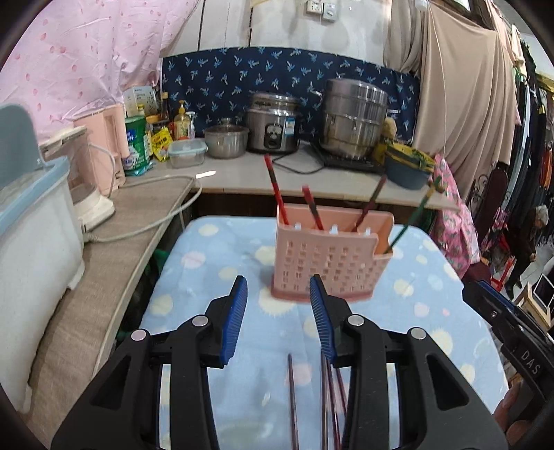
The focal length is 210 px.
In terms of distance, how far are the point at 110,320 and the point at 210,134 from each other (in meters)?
0.718

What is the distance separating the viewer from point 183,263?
0.386 meters

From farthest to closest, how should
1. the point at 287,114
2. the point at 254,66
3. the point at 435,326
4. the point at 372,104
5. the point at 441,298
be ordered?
the point at 254,66, the point at 287,114, the point at 372,104, the point at 441,298, the point at 435,326

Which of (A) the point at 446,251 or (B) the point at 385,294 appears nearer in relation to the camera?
(B) the point at 385,294

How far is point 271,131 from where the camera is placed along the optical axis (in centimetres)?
79.4

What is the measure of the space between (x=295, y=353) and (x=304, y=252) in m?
0.147

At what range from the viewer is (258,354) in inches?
10.14

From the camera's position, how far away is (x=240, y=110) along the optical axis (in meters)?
1.005

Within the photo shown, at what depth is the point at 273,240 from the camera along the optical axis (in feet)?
1.543

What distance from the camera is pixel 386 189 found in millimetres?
721

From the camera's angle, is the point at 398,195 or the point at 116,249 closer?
the point at 116,249

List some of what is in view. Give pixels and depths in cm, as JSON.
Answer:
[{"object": "dotted blue cloth", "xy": [215, 277], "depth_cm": 37.0}, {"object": "pink slotted holder", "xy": [329, 260], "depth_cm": 28.9}]

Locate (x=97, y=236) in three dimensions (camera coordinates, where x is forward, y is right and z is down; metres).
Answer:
(0.314, -0.361, 0.025)

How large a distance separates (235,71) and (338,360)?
1.171m

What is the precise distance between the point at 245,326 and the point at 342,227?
0.217 meters

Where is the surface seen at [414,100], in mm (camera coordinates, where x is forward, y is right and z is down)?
(884, 789, -713)

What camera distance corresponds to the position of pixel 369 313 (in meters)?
0.320

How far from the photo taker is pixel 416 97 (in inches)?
34.59
